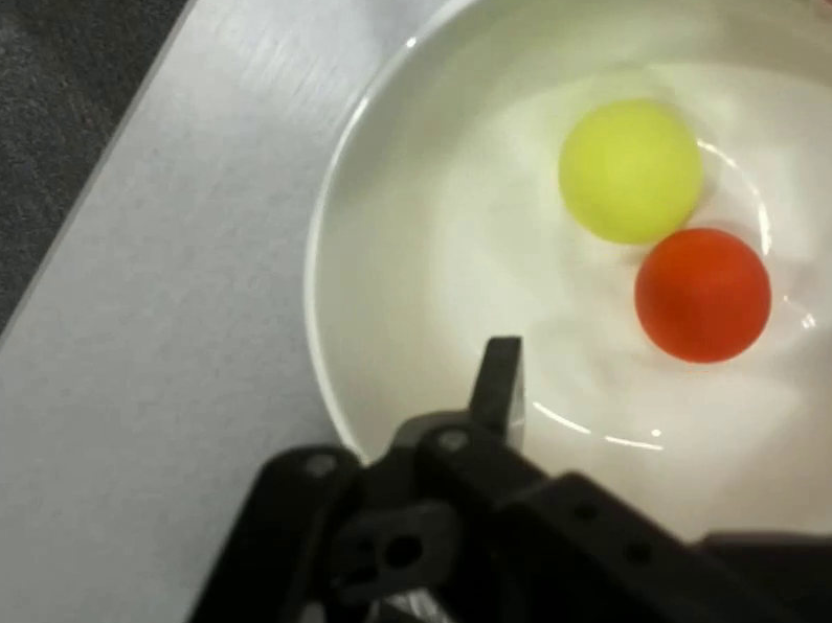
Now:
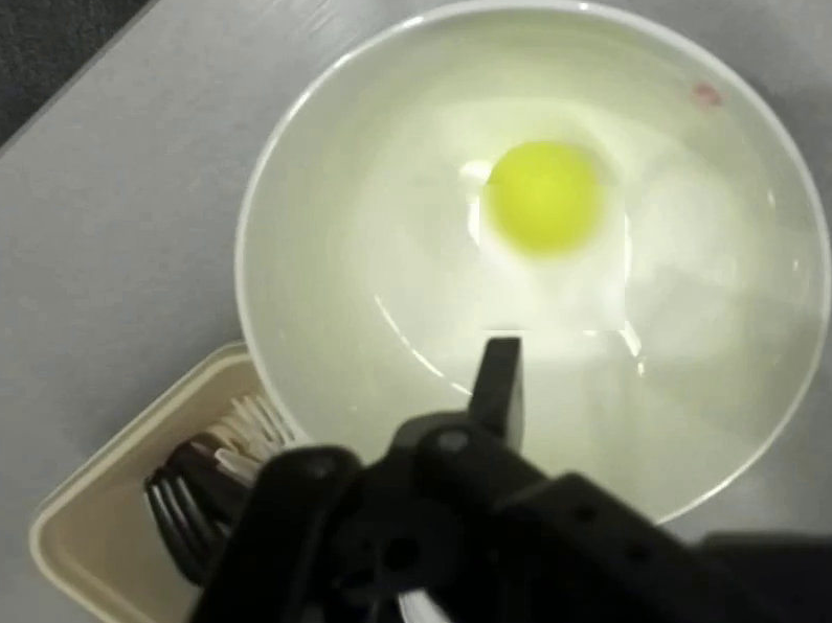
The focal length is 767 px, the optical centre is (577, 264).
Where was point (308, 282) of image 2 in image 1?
[400, 358]
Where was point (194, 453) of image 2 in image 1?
hidden
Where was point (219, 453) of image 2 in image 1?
hidden
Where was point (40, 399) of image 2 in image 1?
[137, 554]
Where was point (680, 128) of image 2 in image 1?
[799, 59]
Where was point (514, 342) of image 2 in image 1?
on the gripper
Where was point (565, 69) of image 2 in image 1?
[643, 24]
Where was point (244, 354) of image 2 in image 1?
hidden
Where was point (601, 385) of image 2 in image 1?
[763, 392]
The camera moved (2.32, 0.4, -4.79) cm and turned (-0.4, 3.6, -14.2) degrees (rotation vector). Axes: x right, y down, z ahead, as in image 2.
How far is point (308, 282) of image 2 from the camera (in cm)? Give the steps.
In image 1: (400, 358)
Lens distortion: small
Corrected for the turn = (400, 358) rotated by (0.4, -3.6, 14.2) degrees = (332, 301)
Shift in x = 332 - 308 = 24 px
Pixels from centre = 332 - 577 = -245 px
Depth = (focal length × move right - pixels from centre × move ahead) / shift = (767 × 2.32 - (-245) × (-4.79)) / 24 = (1779.44 - 1173.55) / 24 = 605.89 / 24 = 25.2 cm
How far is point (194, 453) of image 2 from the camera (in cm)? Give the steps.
In image 1: hidden, so can't triangulate
Depth by eye ≈ 32.9 cm
